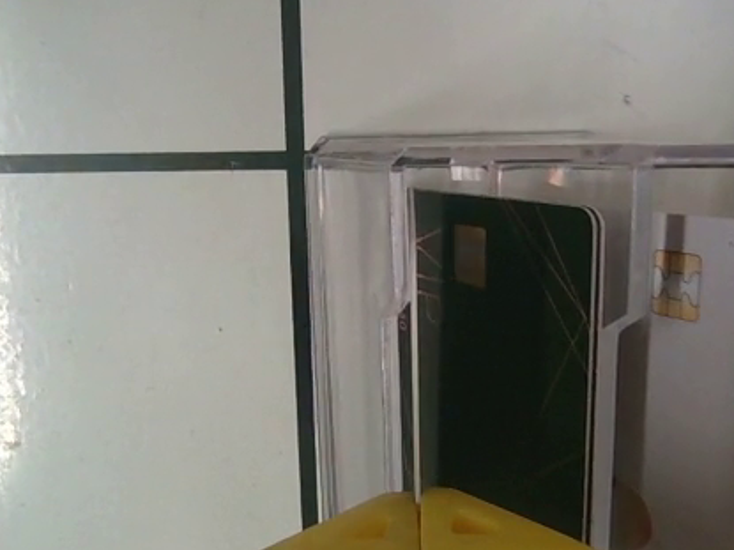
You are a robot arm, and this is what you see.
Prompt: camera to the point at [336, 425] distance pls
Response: 16.2 cm

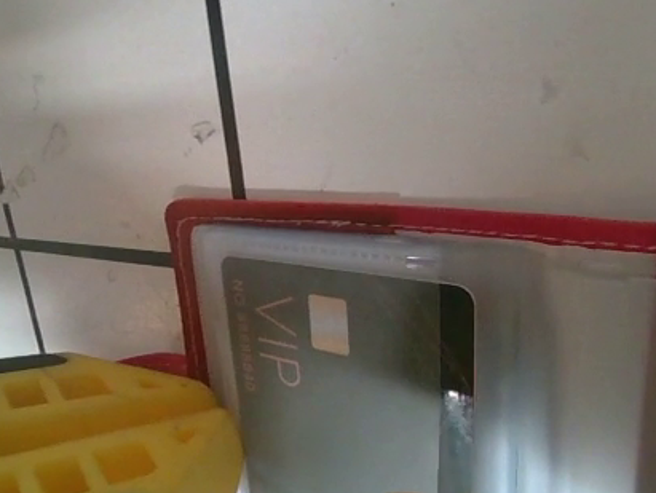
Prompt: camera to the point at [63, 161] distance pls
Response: 16.8 cm

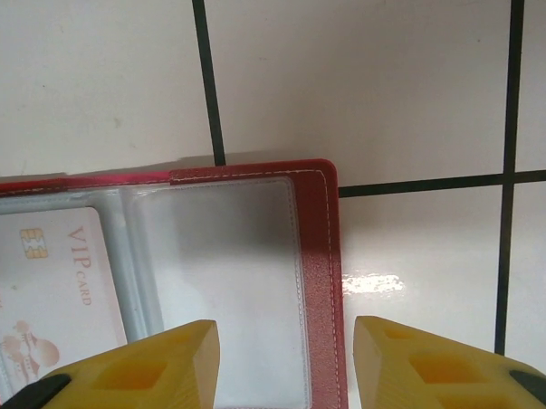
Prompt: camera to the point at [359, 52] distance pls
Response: 11.6 cm

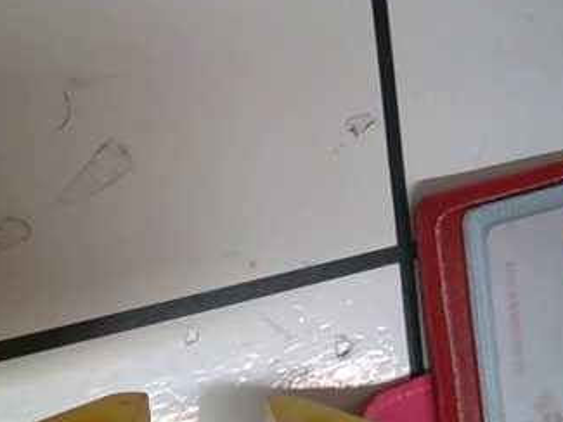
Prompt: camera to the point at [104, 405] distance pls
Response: 8.4 cm

